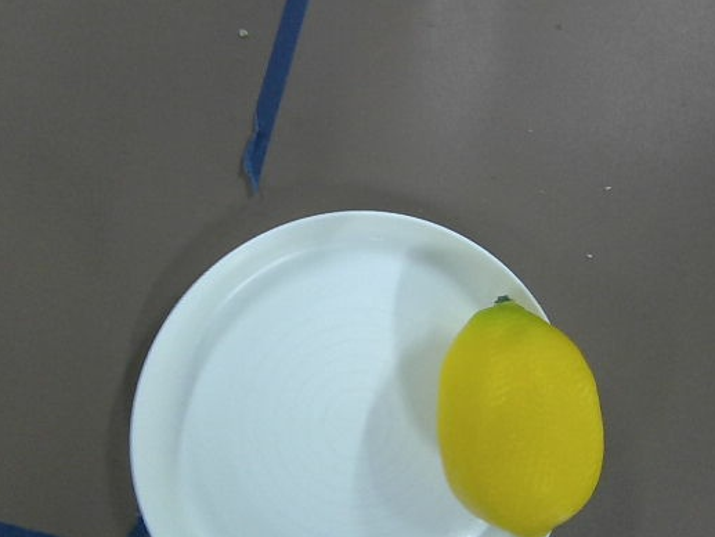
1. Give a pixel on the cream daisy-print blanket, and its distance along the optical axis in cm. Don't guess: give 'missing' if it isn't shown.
missing
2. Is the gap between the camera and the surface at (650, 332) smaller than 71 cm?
Yes
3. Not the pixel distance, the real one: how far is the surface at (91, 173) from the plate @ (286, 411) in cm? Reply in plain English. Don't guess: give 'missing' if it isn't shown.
A string stretched from the surface at (91, 173) to the plate @ (286, 411) would measure 14.2 cm.
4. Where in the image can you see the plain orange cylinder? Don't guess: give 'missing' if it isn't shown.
missing
